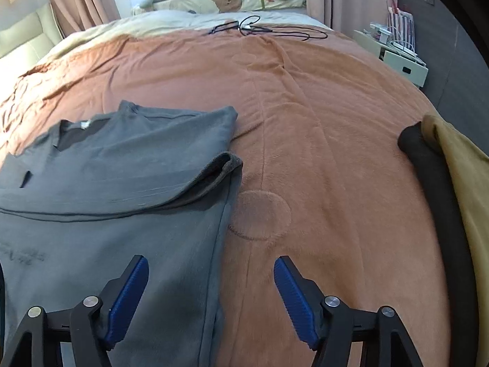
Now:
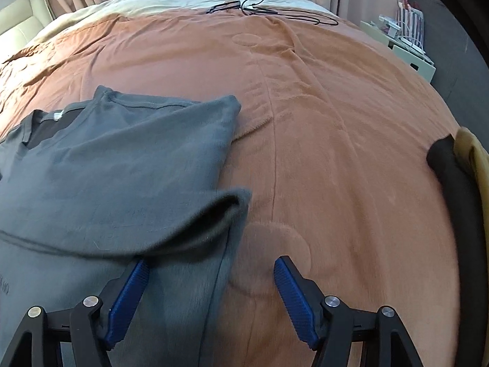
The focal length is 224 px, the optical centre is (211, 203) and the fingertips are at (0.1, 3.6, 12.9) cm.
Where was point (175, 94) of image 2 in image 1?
[186, 107]
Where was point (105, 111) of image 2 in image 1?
[130, 120]
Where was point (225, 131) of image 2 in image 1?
[226, 132]
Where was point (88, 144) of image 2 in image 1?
[119, 144]
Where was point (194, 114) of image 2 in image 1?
[202, 120]
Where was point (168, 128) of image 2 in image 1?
[183, 131]
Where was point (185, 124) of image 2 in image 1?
[196, 127]
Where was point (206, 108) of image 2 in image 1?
[211, 116]
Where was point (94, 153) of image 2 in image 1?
[125, 150]
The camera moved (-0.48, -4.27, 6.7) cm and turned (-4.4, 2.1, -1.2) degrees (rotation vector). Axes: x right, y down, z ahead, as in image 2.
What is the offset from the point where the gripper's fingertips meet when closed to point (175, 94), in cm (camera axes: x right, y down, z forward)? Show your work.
Match in image 1: (186, 107)
Lens distortion: too large to triangulate
Estimated depth ≈ 23.3 cm
Right of the camera ≈ -4.1 cm
Down from the camera ≈ -12.6 cm
From the fingertips = (right, down, depth) - fingertips = (-4.1, -12.6, 23.3) - (0.1, 3.6, 12.9) = (-4.2, -16.2, 10.4) cm
Would closing now pinch that exact spot? no
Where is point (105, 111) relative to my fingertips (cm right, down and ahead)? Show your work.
Match in image 1: (130, 120)
Lens distortion: too large to triangulate
Estimated depth ≈ 22.5 cm
Right of the camera ≈ -12.4 cm
Down from the camera ≈ -10.8 cm
From the fingertips = (right, down, depth) - fingertips = (-12.4, -10.8, 22.5) - (0.1, 3.6, 12.9) = (-12.5, -14.4, 9.6) cm
Would closing now pinch that exact spot? no
